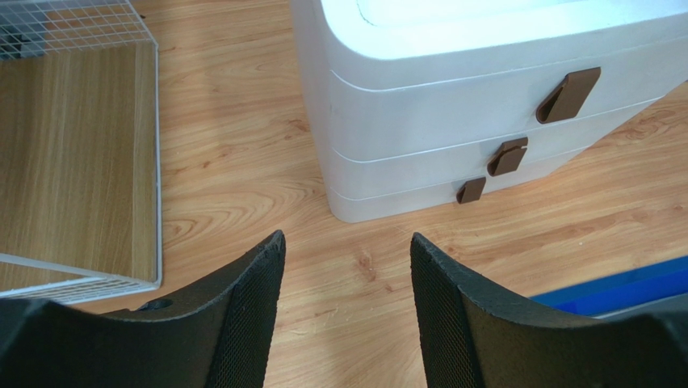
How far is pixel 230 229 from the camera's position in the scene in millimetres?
365

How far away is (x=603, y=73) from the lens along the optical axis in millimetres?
191

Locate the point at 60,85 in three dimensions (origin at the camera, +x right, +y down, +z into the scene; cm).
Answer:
(-33.7, -13.1, 40.1)

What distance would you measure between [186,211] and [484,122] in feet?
1.01

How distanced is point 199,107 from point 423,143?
1.002 feet

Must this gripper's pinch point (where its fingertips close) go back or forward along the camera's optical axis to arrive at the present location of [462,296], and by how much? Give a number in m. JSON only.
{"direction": "back", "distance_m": 0.067}

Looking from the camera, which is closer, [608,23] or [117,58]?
[608,23]

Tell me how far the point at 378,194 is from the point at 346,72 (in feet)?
0.50

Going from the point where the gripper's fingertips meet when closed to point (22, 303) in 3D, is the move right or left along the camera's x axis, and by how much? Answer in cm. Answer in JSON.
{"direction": "left", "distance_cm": 3.1}

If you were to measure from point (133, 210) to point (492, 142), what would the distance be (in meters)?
0.34

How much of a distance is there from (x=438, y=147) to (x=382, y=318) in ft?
0.62

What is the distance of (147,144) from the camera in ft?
1.25

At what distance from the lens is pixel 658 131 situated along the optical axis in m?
0.43

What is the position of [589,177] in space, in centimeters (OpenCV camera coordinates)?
(28.0, -2.4, 40.4)

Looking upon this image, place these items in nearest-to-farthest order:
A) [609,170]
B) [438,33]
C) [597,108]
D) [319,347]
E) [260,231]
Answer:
1. [438,33]
2. [597,108]
3. [319,347]
4. [260,231]
5. [609,170]

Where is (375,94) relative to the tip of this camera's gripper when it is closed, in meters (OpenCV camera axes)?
(0.013, -0.066, 0.013)

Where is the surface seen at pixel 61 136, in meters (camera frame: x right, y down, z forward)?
(-0.318, -0.068, 0.380)

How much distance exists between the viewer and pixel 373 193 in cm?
29.1

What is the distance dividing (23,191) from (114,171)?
0.09 m

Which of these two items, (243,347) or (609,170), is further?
(609,170)

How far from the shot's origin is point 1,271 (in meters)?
0.33

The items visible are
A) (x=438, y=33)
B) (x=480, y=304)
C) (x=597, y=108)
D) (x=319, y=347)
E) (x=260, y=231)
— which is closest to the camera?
(x=480, y=304)

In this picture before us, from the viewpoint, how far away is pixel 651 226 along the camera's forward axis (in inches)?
15.23

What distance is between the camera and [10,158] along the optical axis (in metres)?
0.37

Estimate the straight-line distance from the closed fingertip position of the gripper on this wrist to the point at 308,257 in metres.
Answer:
0.22

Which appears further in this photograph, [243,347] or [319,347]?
[319,347]

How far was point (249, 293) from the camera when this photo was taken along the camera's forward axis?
0.310ft
